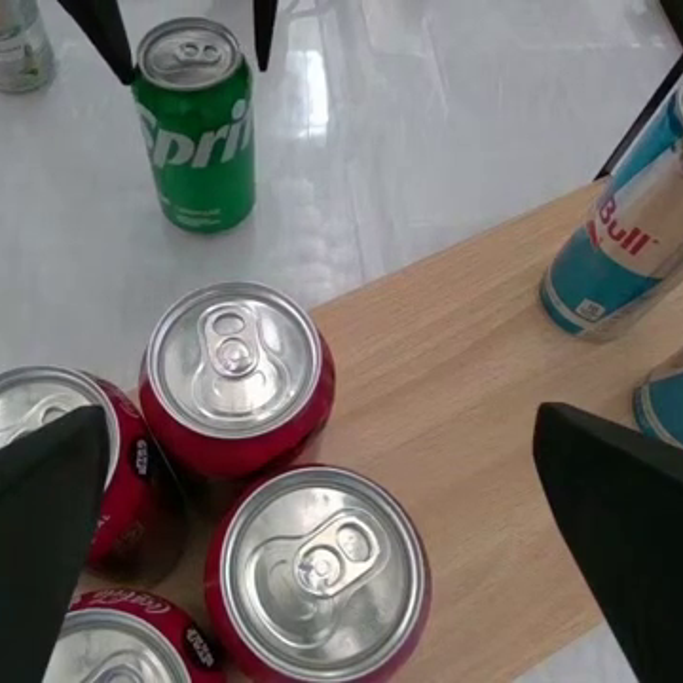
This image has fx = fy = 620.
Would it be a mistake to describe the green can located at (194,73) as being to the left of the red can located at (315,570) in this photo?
no
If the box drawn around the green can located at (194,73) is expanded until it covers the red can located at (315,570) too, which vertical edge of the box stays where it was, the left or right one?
left
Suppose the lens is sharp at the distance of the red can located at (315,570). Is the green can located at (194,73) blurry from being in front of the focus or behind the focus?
behind the focus
